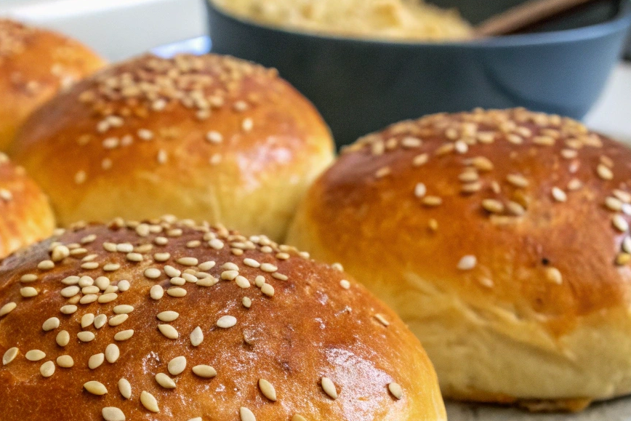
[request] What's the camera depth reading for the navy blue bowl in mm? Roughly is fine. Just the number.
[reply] 621
